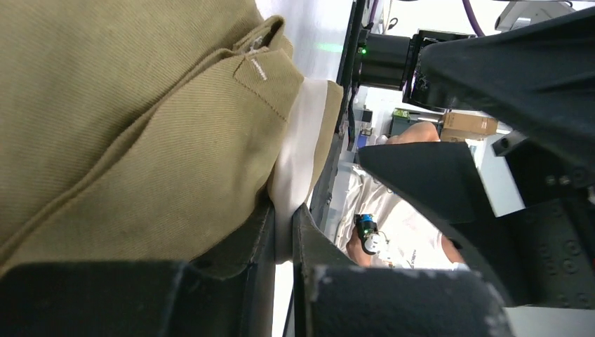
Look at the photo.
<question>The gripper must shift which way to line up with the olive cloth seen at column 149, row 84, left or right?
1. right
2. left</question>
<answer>2</answer>
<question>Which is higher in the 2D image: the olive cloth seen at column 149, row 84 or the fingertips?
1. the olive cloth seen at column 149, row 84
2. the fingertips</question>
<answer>1</answer>
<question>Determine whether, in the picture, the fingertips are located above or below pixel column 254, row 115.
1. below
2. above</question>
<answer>1</answer>
